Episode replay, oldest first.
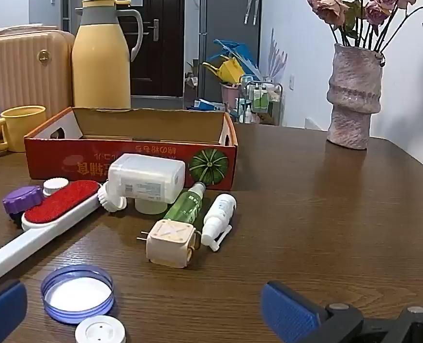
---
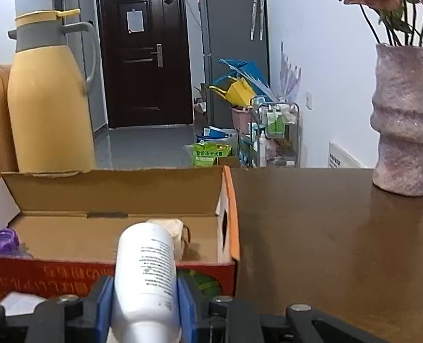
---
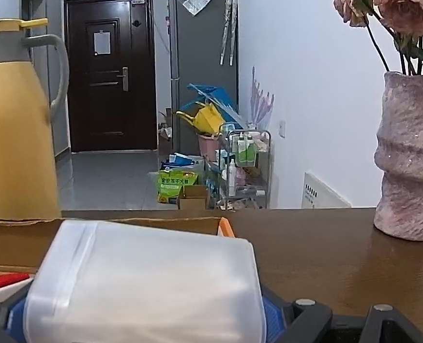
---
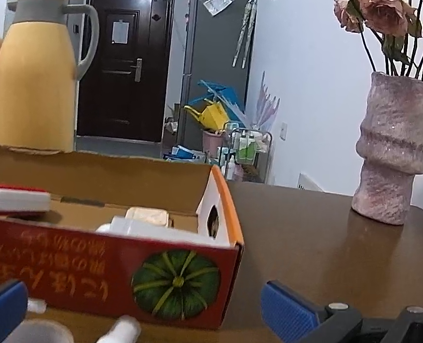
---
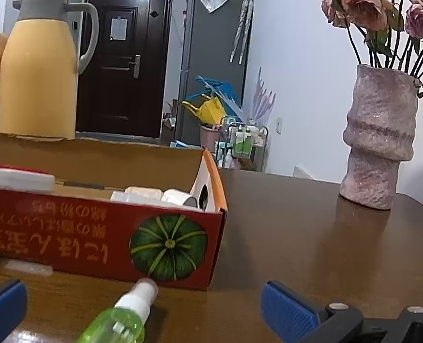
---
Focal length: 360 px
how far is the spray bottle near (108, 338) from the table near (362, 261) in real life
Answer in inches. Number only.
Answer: 12.2
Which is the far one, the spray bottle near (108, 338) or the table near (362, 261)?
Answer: table
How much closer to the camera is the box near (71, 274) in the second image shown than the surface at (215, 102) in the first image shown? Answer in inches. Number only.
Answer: 124.5
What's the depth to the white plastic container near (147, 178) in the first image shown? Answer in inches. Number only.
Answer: 16.5
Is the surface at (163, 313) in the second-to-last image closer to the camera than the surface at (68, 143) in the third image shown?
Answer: Yes.
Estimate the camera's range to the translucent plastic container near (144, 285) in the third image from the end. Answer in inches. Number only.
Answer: 4.2
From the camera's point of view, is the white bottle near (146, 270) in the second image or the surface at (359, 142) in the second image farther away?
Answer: surface at (359, 142) in the second image
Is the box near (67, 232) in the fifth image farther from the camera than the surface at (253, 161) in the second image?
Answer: No.
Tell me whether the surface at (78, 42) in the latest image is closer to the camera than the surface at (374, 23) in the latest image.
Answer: No.
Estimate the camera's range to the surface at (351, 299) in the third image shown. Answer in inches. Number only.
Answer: 13.6
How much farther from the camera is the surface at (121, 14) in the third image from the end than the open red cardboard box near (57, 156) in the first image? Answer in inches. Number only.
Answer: 146.0
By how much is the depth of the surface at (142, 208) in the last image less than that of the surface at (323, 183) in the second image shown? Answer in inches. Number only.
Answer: 13.5
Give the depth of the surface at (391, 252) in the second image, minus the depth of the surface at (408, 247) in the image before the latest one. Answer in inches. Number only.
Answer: -3.4
